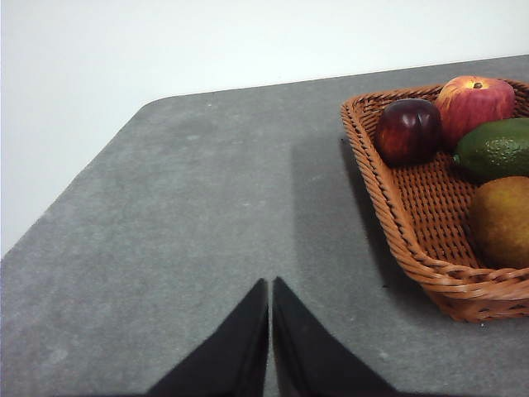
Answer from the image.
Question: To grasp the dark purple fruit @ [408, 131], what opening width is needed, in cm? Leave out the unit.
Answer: 6.0

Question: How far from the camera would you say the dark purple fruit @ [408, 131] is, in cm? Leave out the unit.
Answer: 34.6

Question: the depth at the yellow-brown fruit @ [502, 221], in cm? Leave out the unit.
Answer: 23.6

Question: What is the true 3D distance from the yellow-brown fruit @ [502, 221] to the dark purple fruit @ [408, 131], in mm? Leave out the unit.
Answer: 135

